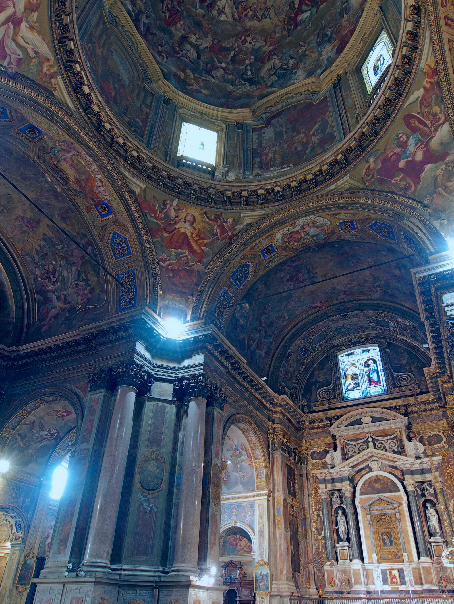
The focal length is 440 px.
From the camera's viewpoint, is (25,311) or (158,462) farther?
(25,311)

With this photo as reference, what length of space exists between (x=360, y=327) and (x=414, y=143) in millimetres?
10515

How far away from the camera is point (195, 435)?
42.4ft

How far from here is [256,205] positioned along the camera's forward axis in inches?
648

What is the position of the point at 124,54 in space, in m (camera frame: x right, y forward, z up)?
(-3.70, 16.14, 8.96)

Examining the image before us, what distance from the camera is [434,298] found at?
12.3m

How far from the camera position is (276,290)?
19.0 meters

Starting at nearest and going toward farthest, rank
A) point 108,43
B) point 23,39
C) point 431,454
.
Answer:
point 23,39 < point 108,43 < point 431,454

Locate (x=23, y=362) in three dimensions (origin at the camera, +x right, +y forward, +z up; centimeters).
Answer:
(-736, 1587, -219)

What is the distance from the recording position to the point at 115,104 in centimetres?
1538

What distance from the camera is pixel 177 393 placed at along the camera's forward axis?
549 inches

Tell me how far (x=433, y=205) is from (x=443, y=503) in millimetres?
11807

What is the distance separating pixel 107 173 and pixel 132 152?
116cm

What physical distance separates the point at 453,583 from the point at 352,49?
2001 centimetres

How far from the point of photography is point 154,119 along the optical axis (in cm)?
1700

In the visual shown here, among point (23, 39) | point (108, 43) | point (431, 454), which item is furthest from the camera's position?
point (431, 454)

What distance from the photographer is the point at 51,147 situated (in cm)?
1396

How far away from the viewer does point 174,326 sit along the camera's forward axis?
600 inches

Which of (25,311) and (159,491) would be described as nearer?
(159,491)

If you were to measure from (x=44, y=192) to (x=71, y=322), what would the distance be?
4.66m

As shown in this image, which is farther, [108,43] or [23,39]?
[108,43]

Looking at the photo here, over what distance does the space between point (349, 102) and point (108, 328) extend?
11901 millimetres

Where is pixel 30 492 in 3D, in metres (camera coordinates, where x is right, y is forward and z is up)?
(-7.54, 16.67, -7.34)
